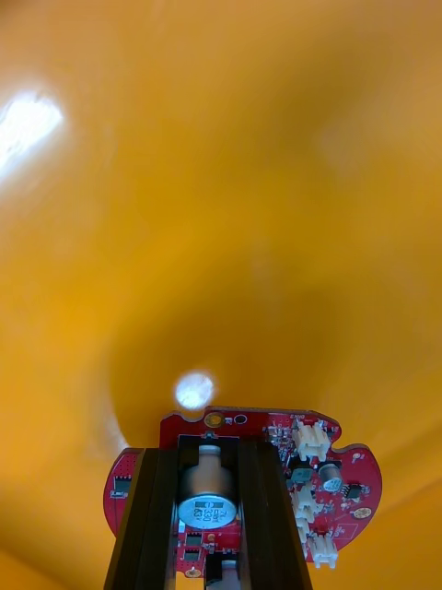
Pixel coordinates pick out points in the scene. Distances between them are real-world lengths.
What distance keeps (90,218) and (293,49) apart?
7.3cm

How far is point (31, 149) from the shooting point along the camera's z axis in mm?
97

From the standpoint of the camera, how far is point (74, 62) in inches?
3.57

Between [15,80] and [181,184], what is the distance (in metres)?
0.05

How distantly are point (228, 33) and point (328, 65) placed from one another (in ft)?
0.10

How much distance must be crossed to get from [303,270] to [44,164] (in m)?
0.09

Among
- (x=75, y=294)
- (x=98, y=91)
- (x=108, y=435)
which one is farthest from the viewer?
(x=108, y=435)

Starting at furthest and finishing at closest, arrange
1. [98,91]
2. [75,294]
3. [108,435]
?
[108,435], [75,294], [98,91]

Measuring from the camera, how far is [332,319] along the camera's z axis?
0.441 feet

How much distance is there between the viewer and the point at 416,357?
5.84 inches

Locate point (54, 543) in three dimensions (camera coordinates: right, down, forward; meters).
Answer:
(-0.070, 0.114, 0.158)

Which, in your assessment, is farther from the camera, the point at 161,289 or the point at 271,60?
the point at 161,289

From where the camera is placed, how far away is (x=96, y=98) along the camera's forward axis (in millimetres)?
95

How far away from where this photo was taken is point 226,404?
14.2 centimetres

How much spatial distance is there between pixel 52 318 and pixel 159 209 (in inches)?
1.95

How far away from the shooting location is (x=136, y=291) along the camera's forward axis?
0.386 ft

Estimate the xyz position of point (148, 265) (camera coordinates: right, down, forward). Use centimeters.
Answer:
(-2.0, -0.6, 11.5)

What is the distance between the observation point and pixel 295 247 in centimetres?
12.0

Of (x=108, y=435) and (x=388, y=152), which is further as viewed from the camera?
(x=108, y=435)

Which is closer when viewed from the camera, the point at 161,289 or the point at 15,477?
the point at 161,289

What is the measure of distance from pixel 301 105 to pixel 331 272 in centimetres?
5.5

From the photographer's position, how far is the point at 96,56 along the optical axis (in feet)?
0.30

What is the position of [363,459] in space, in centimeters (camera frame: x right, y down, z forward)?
(4.8, 5.5, 11.4)
